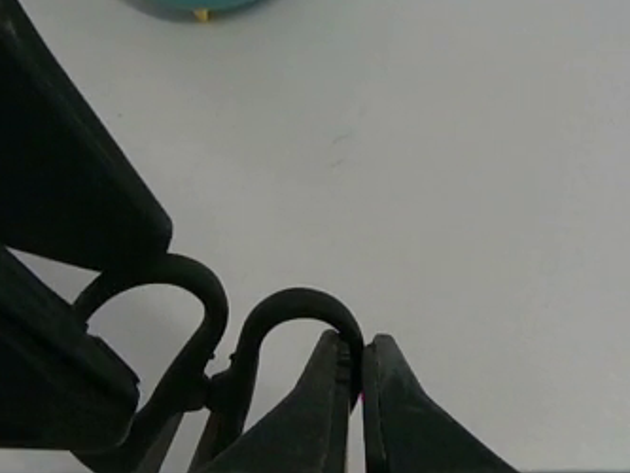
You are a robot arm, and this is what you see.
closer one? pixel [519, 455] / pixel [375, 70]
Pixel [519, 455].

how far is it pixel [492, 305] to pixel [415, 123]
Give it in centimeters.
11.4 cm.

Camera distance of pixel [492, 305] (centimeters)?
37.0 cm.

